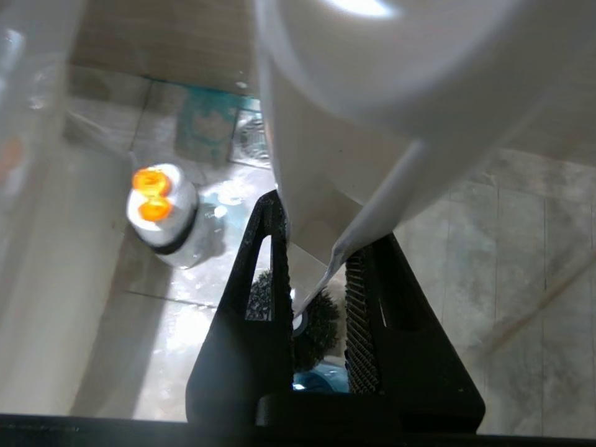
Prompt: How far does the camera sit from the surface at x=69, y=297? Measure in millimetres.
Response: approx. 497 millimetres

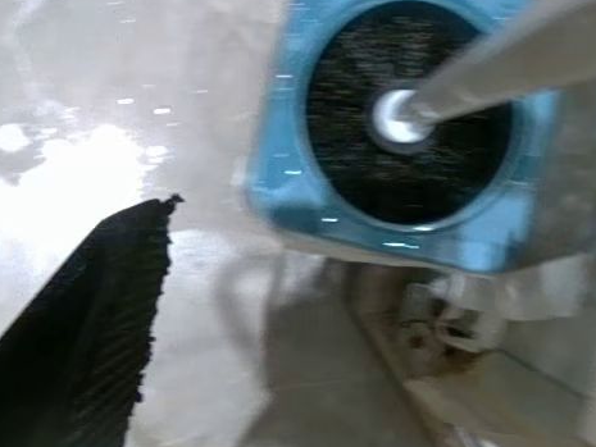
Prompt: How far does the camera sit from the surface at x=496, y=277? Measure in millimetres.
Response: approx. 313 millimetres

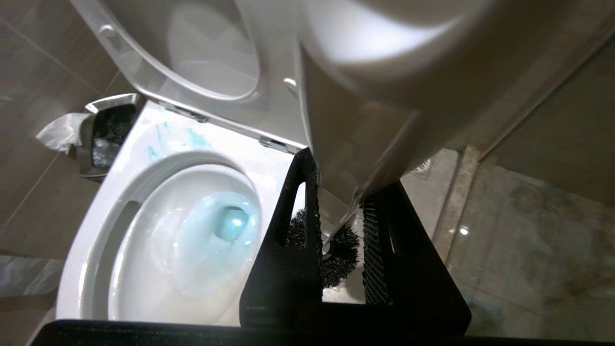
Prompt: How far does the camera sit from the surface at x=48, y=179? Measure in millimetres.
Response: approx. 807 millimetres

